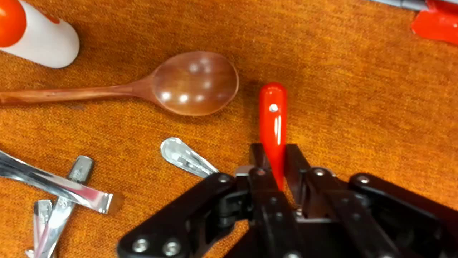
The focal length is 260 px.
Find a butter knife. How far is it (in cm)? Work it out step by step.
Pixel: (272, 114)
Endpoints: (259, 136), (286, 136)
Size in the image = 286 − 259 = 27 px
Real size ≈ 1.6 cm
Distance = focal length × real size ÷ size in the image = 260 × 1.6 ÷ 27 = 15.4 cm
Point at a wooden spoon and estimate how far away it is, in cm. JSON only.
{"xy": [196, 83], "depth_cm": 16.1}
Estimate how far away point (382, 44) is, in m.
0.174
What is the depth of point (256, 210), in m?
0.097
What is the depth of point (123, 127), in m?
0.181
